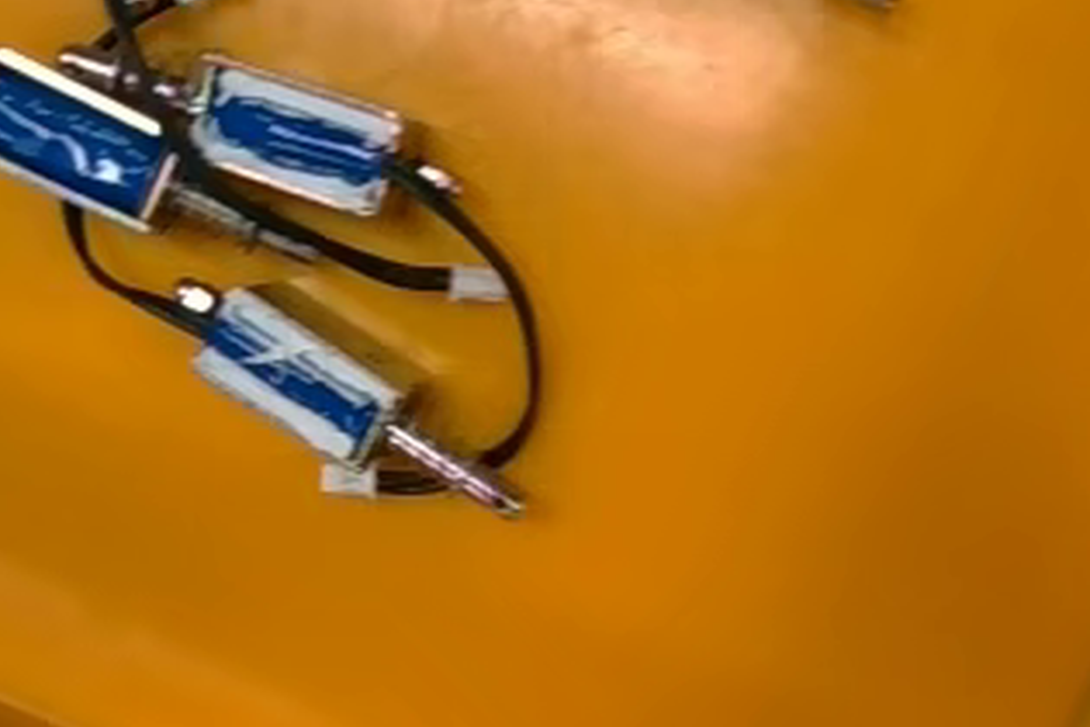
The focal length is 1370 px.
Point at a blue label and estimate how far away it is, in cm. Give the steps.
Location: (84, 147)
Opposite edges: (44, 184), (86, 93)
Size in the image = √((86 − 44)² + (184 − 93)²) = 100 px
Physical size ≈ 1.4 cm
Depth = focal length × physical size / size in the image = 1370 × 1.4 / 100 = 19.2 cm
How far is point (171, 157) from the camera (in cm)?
19.6
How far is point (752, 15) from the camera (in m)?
0.20
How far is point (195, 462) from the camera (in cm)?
21.8
